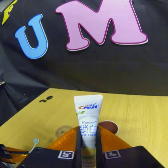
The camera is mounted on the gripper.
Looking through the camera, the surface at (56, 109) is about 54 cm away.
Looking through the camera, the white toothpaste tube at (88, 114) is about 13 cm away.
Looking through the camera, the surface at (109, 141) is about 9 cm away.
